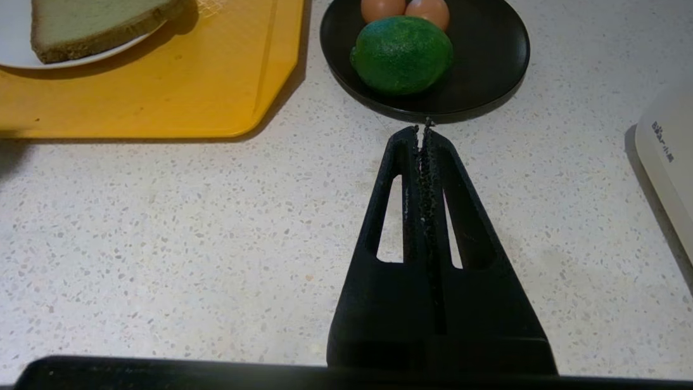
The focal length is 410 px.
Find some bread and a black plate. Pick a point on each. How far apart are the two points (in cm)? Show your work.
Bread: at (94, 13), depth ≈ 36.8 cm
Black plate: at (486, 30), depth ≈ 41.1 cm
Difference in the image plane ≈ 37.0 cm
Depth difference = 41.1 − 36.8 = 4.3 cm
Total distance = √(difference in the image plane² + depth difference²) = √(37.0² + 4.3²) = 37.2 cm
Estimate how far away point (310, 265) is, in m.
0.287
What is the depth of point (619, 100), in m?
0.385
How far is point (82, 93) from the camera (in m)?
0.356
